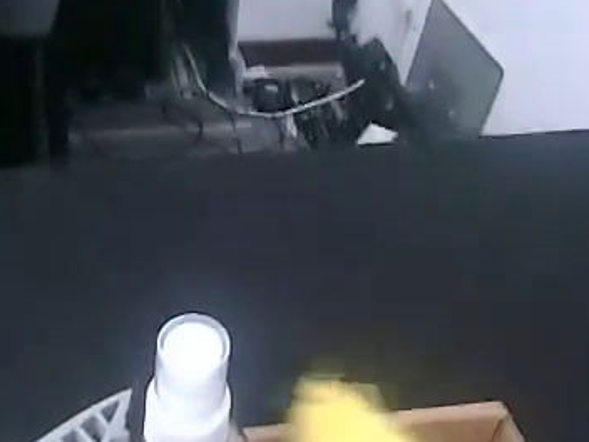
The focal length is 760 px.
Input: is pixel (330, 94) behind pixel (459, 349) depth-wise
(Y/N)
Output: Y
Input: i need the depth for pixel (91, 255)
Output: 380 millimetres
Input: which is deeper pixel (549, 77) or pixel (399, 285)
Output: Pixel (549, 77)
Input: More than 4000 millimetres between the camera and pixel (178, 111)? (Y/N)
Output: N
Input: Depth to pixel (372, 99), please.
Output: 1572 millimetres
